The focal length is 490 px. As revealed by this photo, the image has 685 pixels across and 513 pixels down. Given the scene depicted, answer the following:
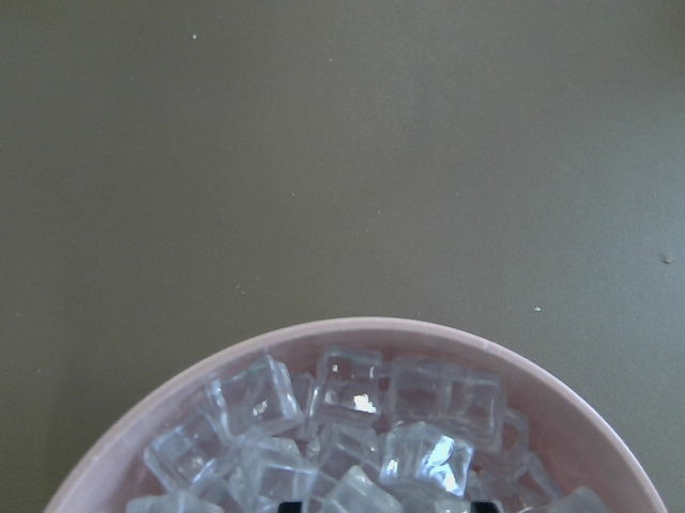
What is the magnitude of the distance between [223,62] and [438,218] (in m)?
0.139

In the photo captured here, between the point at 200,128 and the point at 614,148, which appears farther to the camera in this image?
the point at 614,148

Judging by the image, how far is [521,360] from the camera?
153 millimetres

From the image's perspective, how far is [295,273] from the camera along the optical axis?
24.8cm

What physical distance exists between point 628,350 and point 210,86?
26.0cm

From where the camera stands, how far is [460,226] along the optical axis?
26.2 centimetres

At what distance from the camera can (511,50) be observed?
0.919 feet

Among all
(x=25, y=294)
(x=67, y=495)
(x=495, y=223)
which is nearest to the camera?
(x=67, y=495)

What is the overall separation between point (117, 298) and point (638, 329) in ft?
0.879

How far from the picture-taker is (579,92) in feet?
0.924

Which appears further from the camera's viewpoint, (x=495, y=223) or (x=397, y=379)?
(x=495, y=223)

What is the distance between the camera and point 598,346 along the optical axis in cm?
26.1

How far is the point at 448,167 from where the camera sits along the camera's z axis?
0.266 m

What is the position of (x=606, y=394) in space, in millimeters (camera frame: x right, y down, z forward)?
(137, 73, 257)

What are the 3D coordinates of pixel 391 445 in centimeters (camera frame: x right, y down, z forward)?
(1.7, 6.7, 17.5)

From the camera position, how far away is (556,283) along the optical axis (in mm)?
263

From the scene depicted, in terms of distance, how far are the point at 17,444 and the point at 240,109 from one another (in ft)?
0.619

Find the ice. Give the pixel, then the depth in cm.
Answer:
(426, 453), 17.2 cm
